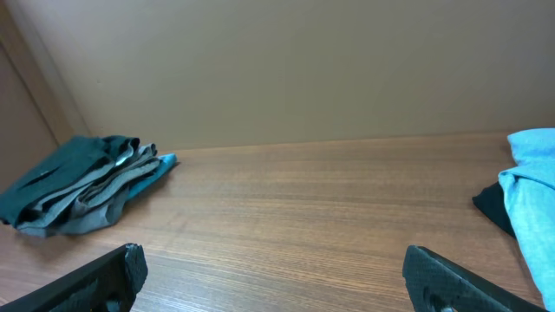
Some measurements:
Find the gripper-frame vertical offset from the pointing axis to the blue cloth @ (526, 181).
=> 9.4 cm down
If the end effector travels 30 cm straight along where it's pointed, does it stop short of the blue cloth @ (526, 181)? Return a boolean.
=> false
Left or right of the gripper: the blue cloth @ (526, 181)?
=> right
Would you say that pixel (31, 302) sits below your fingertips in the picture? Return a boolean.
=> true
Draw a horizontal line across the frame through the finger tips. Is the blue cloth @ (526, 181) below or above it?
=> above
